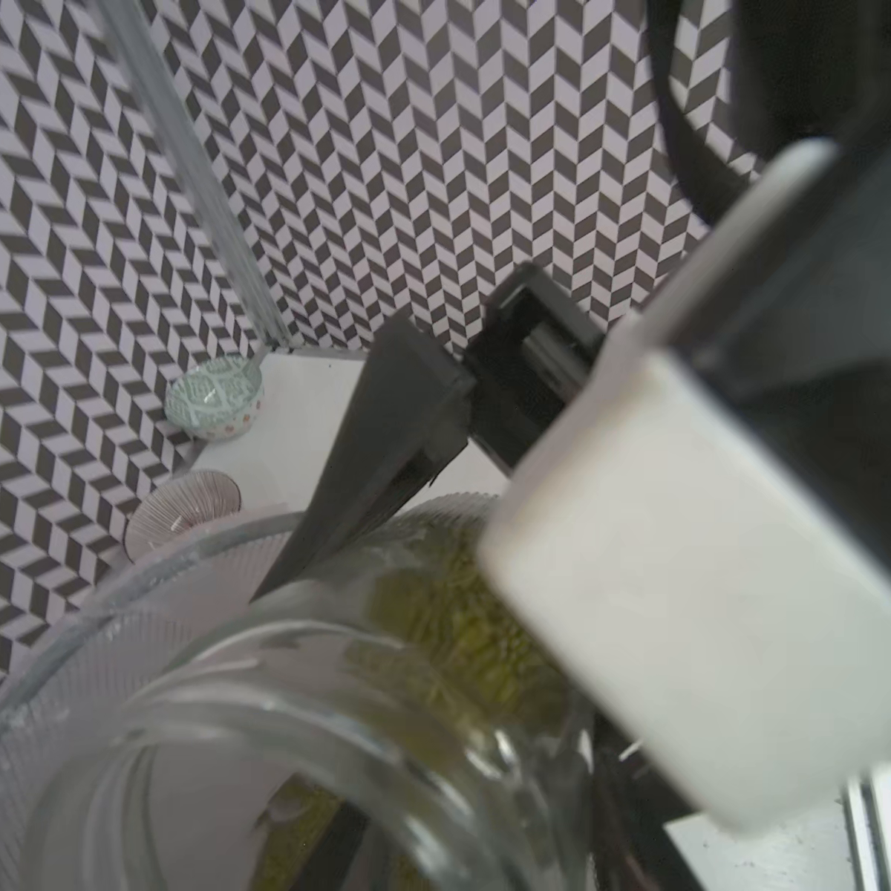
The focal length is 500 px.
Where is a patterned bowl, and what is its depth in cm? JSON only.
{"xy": [214, 397], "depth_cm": 58.4}
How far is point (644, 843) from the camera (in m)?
0.067
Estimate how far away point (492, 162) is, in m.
0.523
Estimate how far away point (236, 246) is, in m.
0.646
